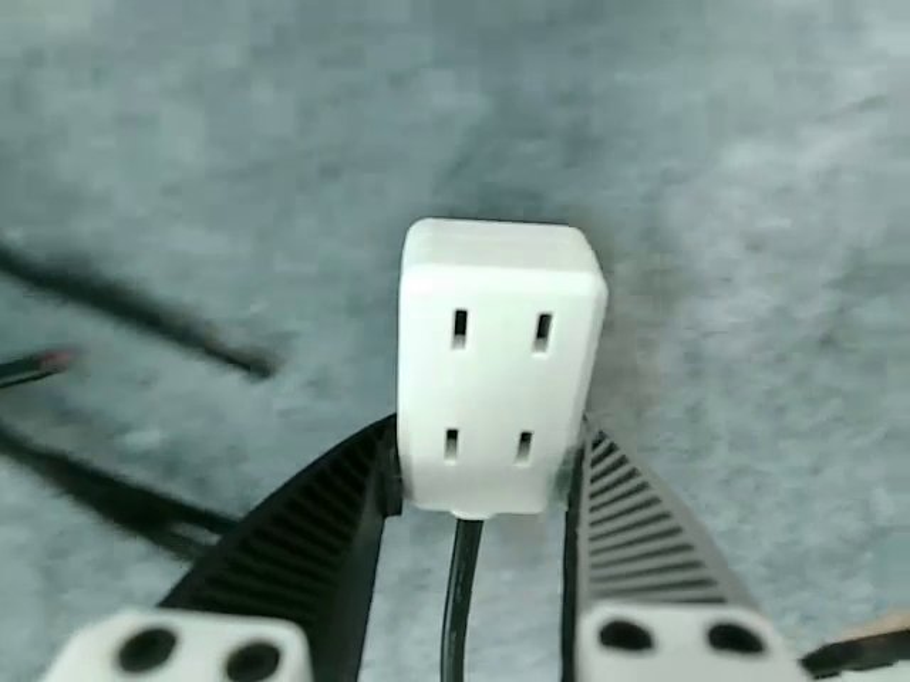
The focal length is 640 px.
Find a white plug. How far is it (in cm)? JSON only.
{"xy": [504, 299], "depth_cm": 8.9}
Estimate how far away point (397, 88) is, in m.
0.096
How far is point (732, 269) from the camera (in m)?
0.116
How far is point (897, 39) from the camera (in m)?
0.097
